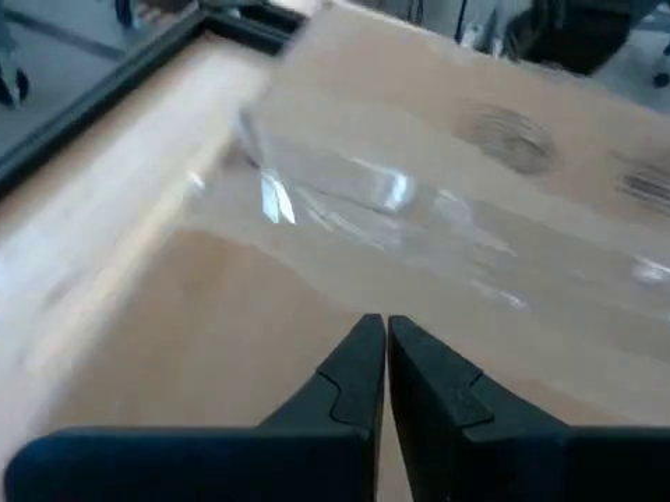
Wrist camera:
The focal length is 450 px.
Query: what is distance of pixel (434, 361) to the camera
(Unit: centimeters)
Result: Roughly 8 centimeters from the viewpoint.
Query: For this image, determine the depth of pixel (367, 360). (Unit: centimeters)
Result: 8 centimeters or so.
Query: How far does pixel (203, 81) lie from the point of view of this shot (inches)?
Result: 19 inches, roughly.
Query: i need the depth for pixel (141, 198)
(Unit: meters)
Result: Approximately 0.37 meters.
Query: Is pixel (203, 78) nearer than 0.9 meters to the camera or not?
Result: Yes
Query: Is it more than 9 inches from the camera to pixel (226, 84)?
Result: Yes
